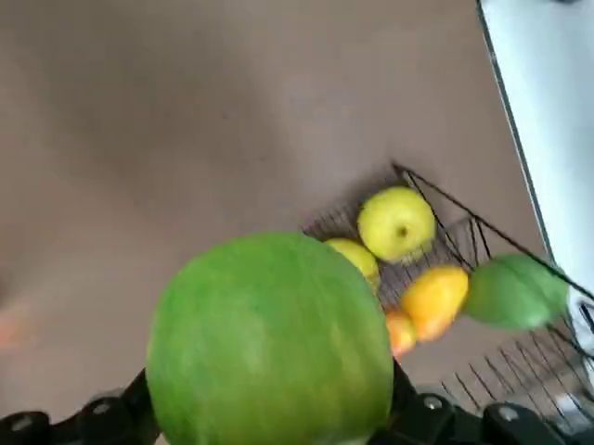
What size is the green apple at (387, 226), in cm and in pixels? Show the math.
Real span ≈ 10.6 cm
Edge pixels: (360, 236), (432, 211)
Apparent span = sqrt((432 - 360)^2 + (236 - 211)^2) = 76 px
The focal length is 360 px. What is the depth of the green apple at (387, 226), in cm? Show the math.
Distance from the camera = focal length * real span / apparent span = 360 * 10.6 / 76 = 50.2 cm
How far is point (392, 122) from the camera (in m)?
0.557
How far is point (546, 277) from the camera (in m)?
0.329
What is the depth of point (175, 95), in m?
0.548
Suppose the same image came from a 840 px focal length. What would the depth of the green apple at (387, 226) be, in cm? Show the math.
Distance from the camera = focal length * real span / apparent span = 840 * 10.6 / 76 = 117.2 cm
